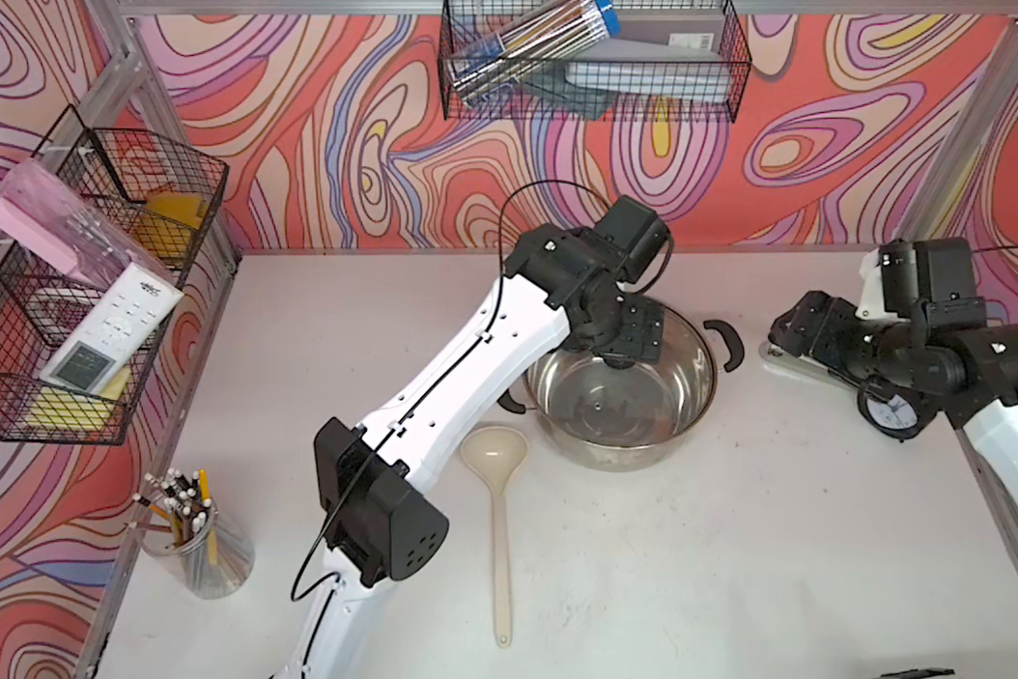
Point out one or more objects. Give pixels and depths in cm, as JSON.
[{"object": "glass cup with pens", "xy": [181, 505], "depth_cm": 75.0}, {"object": "pen pack blue cap", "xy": [585, 15], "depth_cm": 79.0}, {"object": "yellow sponge", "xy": [67, 407], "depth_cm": 65.2}, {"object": "white remote device", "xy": [134, 307], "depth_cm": 69.5}, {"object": "grey white box", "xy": [657, 56], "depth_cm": 89.6}]
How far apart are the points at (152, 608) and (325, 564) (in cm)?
42.1
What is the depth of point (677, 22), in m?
0.899
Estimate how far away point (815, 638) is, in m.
0.837
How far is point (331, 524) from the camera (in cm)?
57.0
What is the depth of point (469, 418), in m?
0.542
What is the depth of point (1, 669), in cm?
74.1
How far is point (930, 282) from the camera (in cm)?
55.8
